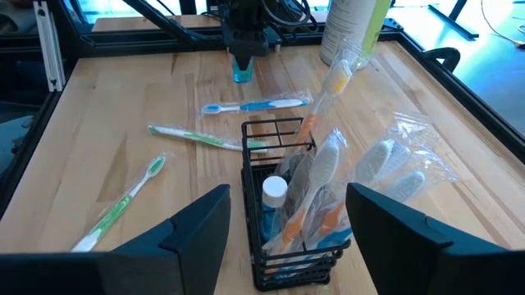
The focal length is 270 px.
[request] How deep is the white cap relative to the fingertips, in the gripper's pointing direction?
[reply] Around 12.0 cm
[request] Please report the left/right offset of the green toothbrush located at (90, 240) from the gripper.
[reply] 20.8 cm left
[request] To aim straight at the green toothbrush located at (90, 240), how far up or down in the tool frame should the gripper travel?
[reply] 14.5 cm down
[request] Tell me how much farther the gripper must advance to line up with the green toothbrush located at (90, 240).
[reply] Around 14.2 cm
